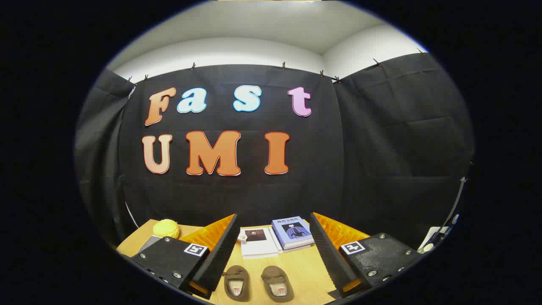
Operator: does the surface at <242, 176> exceed 1000 mm in distance from the camera
Reply YES or NO.
Robot: NO
Operator: So how far away from us is the white book located at <258, 241> in this picture?
Robot: About 559 mm
Operator: Give me the depth of the surface at <370, 173>.
Robot: About 780 mm
